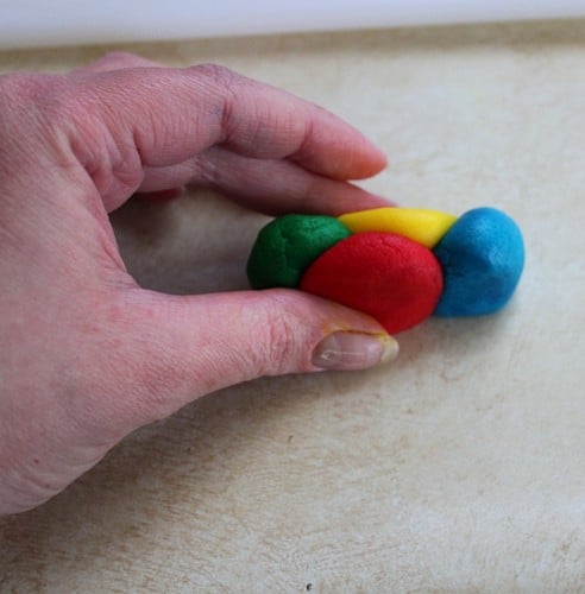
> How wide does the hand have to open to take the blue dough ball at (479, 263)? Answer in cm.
2.2 centimetres.
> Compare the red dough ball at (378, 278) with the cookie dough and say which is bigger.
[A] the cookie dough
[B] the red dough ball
A
